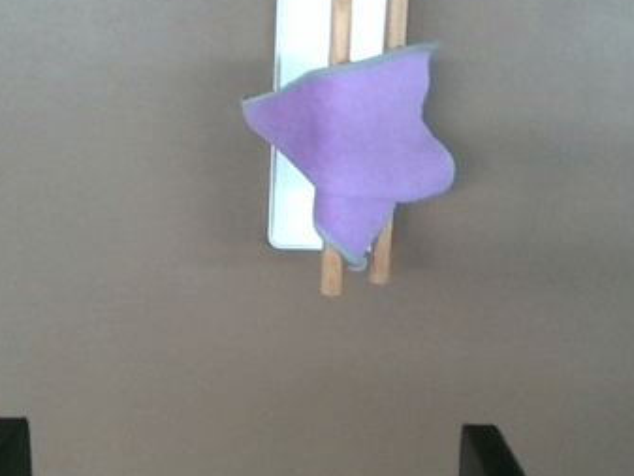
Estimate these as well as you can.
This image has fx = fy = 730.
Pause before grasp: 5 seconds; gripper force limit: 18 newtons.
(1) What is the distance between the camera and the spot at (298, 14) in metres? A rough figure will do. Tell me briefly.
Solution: Its depth is about 0.59 m.
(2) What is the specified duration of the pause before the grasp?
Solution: The specified pause before the grasp is 5 seconds.
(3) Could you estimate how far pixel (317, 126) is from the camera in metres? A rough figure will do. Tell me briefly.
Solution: It's 0.48 m away.
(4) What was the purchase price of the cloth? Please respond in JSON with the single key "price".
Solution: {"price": "cannot be determined from the photo"}
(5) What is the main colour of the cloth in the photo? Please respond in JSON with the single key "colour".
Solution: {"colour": "purple"}
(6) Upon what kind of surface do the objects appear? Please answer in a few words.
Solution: A plain, brownish-grey surface
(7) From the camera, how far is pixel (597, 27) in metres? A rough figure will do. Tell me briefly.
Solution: It's about 0.61 m away.
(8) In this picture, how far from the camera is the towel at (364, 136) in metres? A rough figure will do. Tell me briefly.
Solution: Approximately 0.49 m.
